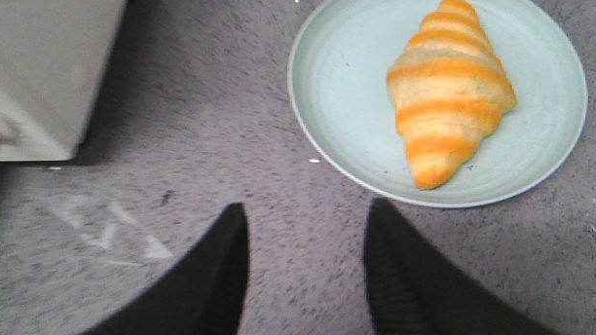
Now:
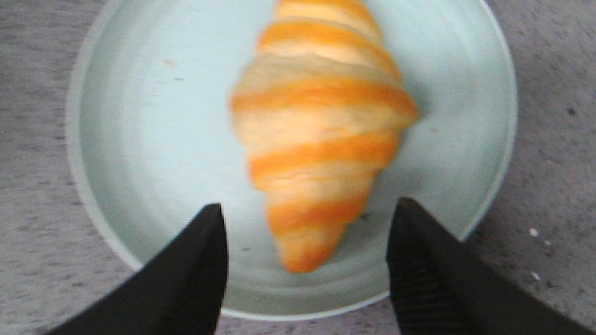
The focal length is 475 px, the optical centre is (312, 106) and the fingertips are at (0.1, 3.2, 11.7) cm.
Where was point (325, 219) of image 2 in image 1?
[449, 150]
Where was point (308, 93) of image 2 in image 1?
[446, 68]
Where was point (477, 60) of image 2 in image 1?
[560, 79]
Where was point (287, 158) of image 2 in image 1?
[428, 107]
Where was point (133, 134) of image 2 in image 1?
[317, 93]
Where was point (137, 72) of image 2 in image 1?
[322, 56]
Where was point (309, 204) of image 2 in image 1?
[440, 138]
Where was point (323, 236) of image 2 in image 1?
[446, 162]
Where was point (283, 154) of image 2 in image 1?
[426, 104]
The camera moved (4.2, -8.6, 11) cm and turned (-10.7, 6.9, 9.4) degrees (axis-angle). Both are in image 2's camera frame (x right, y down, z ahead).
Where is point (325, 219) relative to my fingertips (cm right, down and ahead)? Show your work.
Match in image 1: (449, 150)
Lens distortion: small
Corrected for the turn = (449, 150) rotated by (10.7, -6.9, -9.4) degrees = (387, 43)
Disparity in y = 43 - 219 = -176 px
Pixels from centre = 43 - 106 = -63 px
Depth = (focal length * move down - pixels from centre * move ahead) / disparity = (475 * (-8.6) - (-63) * 11) / (-176) = (-4085 - (-693)) / (-176) = -3392 / (-176) = 19.3 cm
Right of the camera = (x - centre x) * depth / focal length = (325 - 312) * 19.3 / 475 = 0.5 cm
Down from the camera = (y - centre y) * depth / focal length = (219 - 106) * 19.3 / 475 = 4.6 cm
Offset = (right, down, depth) - fingertips = (0.5, 4.6, 19.3) - (0.1, 3.2, 11.7) = (0.4, 1.4, 7.6) cm
Between the fingers? no
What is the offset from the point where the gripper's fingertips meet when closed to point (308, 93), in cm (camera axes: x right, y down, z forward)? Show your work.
Match in image 1: (446, 68)
Lens distortion: small
Corrected for the turn = (446, 68) rotated by (10.7, -6.9, -9.4) degrees = (374, -39)
Disparity in y = -39 - 93 = -132 px
Pixels from centre = -39 - 106 = -145 px
Depth = (focal length * move down - pixels from centre * move ahead) / disparity = (475 * (-8.6) - (-145) * 11) / (-132) = (-4085 - (-1595)) / (-132) = -2490 / (-132) = 18.9 cm
Right of the camera = (x - centre x) * depth / focal length = (308 - 312) * 18.9 / 475 = -0.2 cm
Down from the camera = (y - centre y) * depth / focal length = (93 - 106) * 18.9 / 475 = -0.5 cm
Offset = (right, down, depth) - fingertips = (-0.2, -0.5, 18.9) - (0.1, 3.2, 11.7) = (-0.3, -3.7, 7.2) cm
Between the fingers? no
